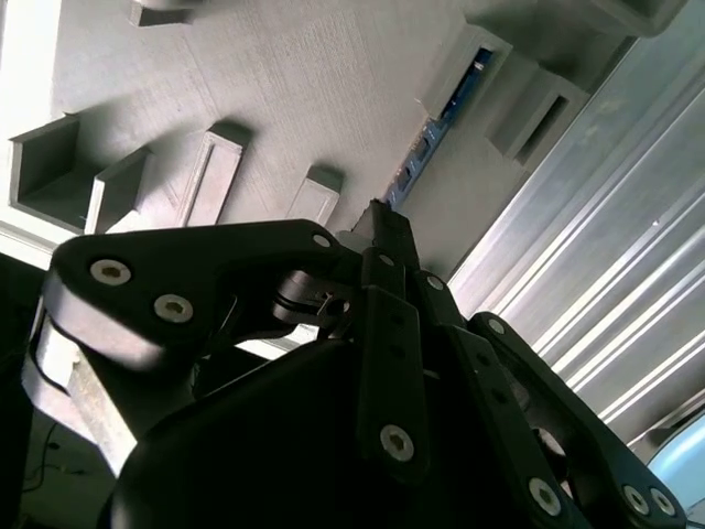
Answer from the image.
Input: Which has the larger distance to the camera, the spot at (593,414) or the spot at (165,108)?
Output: The spot at (165,108)
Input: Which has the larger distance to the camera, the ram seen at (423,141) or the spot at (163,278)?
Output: The ram seen at (423,141)
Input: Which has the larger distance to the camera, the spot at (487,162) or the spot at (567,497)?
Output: The spot at (487,162)
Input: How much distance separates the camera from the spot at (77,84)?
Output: 18.8 cm
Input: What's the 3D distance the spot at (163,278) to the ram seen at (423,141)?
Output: 13.2 cm
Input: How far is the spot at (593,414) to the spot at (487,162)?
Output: 12.7 cm
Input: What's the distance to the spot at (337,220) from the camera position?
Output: 21.8 cm
